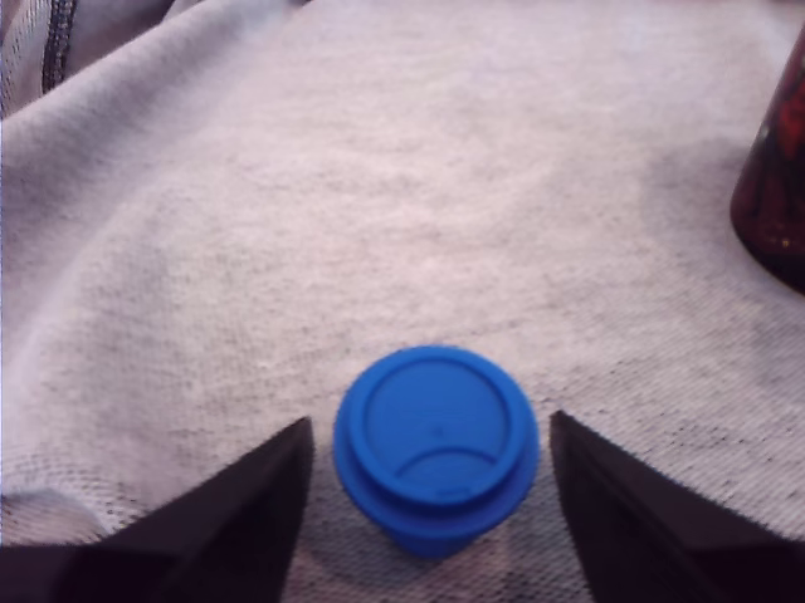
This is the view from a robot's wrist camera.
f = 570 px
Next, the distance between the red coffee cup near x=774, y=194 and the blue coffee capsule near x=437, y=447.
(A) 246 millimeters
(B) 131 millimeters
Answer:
B
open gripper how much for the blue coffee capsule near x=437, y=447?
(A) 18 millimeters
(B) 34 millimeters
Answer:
B
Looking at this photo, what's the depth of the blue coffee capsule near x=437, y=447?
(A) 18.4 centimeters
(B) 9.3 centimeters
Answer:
B
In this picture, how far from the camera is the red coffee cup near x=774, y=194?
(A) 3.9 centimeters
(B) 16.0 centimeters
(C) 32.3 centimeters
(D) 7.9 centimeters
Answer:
B
